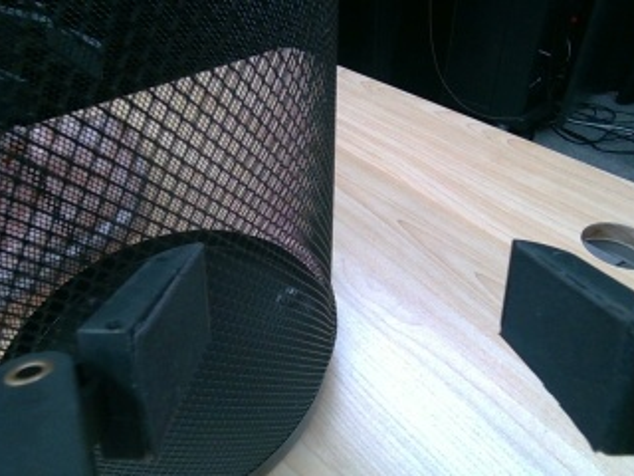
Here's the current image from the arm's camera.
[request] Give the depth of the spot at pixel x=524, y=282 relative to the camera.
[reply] roughly 9.1 cm
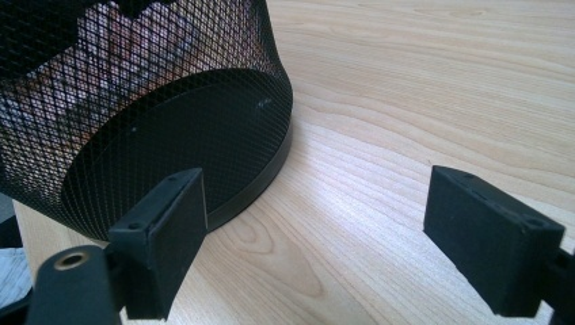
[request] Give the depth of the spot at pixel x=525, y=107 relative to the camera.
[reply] roughly 19.3 cm
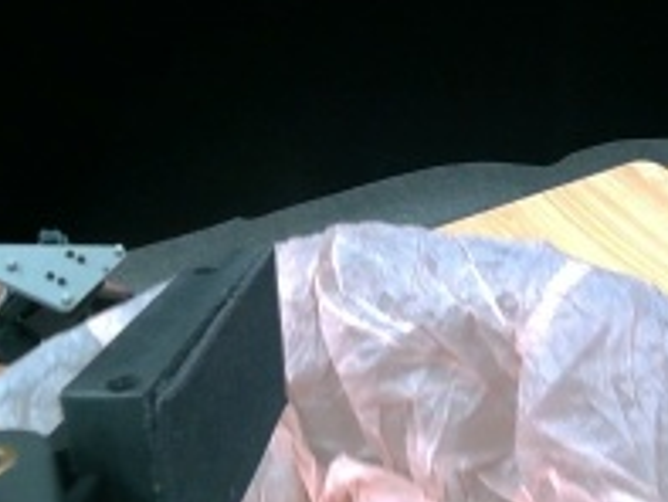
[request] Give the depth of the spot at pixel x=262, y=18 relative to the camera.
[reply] roughly 118.0 cm
